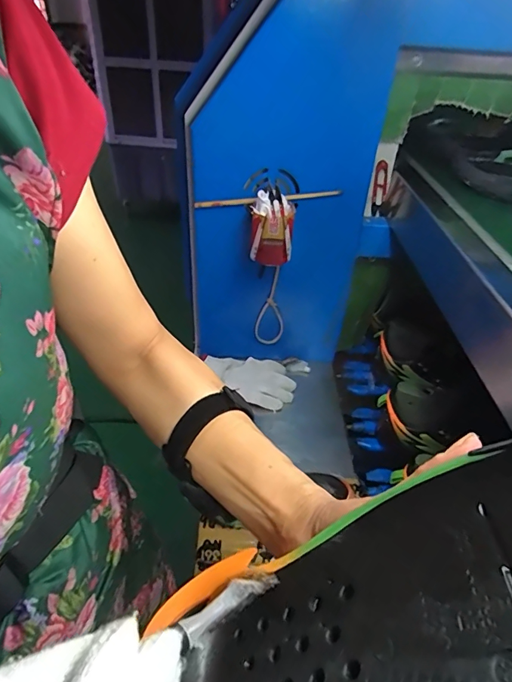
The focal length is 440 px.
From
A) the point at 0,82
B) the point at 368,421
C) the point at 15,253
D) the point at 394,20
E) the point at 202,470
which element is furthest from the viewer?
the point at 368,421

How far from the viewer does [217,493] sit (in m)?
0.317

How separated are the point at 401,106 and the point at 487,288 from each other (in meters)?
0.381

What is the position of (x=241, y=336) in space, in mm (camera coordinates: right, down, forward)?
(-28, -9, 871)

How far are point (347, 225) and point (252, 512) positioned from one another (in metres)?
0.559

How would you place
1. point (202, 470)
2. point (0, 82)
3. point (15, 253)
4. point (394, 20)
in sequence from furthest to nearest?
point (394, 20) > point (202, 470) > point (15, 253) > point (0, 82)

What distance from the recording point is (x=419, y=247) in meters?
0.601

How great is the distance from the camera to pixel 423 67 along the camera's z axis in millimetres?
633

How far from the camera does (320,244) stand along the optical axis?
0.772m

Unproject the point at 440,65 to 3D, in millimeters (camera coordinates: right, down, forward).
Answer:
(264, -395, 627)

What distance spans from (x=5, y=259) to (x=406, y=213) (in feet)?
2.129

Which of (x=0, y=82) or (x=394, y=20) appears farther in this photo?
(x=394, y=20)

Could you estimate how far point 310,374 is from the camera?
2.861 ft

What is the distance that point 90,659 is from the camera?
0.172m

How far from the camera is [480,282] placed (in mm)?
440

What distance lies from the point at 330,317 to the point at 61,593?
25.77 inches

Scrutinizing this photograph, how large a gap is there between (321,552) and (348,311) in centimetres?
71.1

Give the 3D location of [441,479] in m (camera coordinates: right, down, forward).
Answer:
(0.089, 0.066, 0.209)

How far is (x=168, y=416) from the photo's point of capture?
34.9cm

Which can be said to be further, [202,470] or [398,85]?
[398,85]

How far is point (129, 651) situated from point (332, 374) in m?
0.747

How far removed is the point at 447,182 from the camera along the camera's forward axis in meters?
0.679

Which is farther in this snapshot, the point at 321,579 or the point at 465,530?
the point at 321,579
